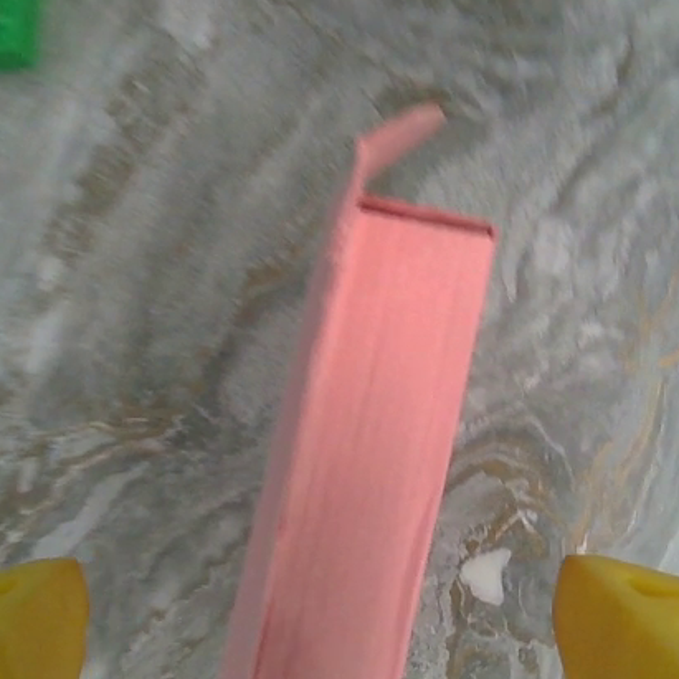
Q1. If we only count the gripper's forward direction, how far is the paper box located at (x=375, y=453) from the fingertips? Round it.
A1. 7 centimeters

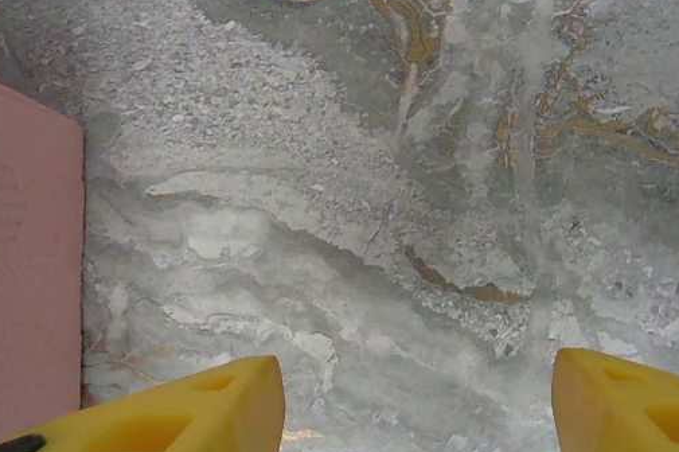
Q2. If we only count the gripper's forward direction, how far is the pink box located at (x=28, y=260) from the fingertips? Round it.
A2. 4 centimeters

